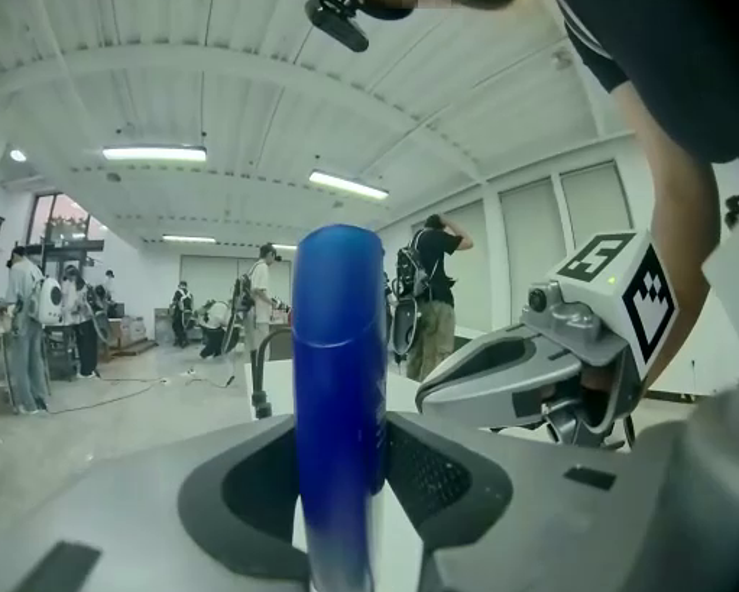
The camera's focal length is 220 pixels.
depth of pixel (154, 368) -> That's 2.389 meters.
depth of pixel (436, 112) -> That's 1.801 meters.
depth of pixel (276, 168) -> That's 2.746 meters.
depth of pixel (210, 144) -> That's 1.941 meters.
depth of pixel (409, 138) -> That's 2.177 meters.
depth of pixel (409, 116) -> That's 2.052 meters.
